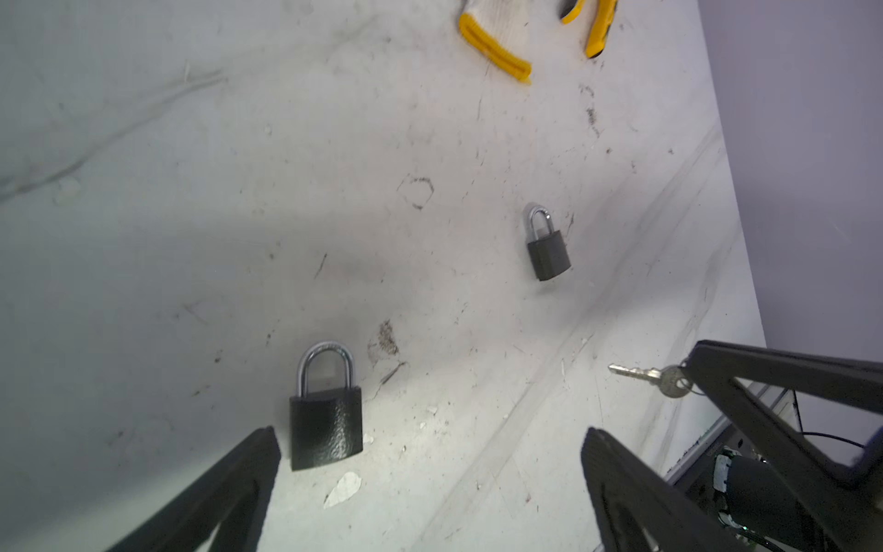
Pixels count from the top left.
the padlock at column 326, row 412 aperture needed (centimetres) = 3
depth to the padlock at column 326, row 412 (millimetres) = 141
